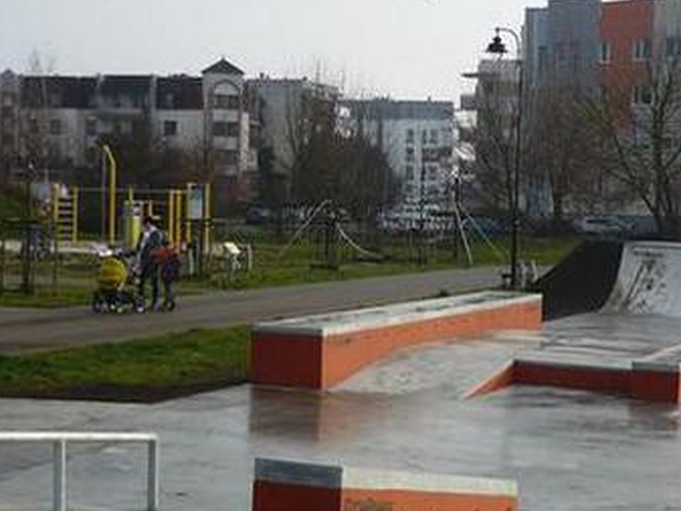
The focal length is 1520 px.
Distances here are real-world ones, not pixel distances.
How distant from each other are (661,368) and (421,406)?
3246 millimetres

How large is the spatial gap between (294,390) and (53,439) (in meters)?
9.45

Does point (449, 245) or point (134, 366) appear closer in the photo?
point (134, 366)

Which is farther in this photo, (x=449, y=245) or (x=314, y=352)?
(x=449, y=245)

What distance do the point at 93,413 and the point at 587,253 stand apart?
900 inches

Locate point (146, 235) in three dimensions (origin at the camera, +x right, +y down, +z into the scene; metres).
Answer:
(-3.99, -0.41, 31.25)

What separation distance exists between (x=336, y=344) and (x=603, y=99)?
54252 mm

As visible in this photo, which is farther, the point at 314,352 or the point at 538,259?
the point at 538,259

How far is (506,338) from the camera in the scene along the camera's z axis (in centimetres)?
2495

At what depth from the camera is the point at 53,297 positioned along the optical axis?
33.4 meters

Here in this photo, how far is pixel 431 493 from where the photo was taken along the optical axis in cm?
843

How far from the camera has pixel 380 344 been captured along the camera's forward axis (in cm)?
2084

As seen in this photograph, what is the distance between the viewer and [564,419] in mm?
17286

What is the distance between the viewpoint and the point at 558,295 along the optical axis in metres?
36.0

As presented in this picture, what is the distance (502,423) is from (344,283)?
88.6 feet

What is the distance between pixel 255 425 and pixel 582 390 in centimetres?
558

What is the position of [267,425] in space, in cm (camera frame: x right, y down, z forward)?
(-77, 179, 1595)

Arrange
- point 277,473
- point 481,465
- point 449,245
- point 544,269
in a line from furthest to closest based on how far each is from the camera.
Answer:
point 449,245 > point 544,269 > point 481,465 > point 277,473

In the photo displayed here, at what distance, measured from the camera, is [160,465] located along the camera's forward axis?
13.1m

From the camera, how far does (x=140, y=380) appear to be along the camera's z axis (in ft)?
64.0

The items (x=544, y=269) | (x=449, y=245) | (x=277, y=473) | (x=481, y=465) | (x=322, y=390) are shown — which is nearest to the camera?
(x=277, y=473)

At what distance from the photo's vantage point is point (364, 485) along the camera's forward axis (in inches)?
297

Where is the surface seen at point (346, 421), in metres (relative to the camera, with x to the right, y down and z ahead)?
(0.07, 1.82, 16.60)
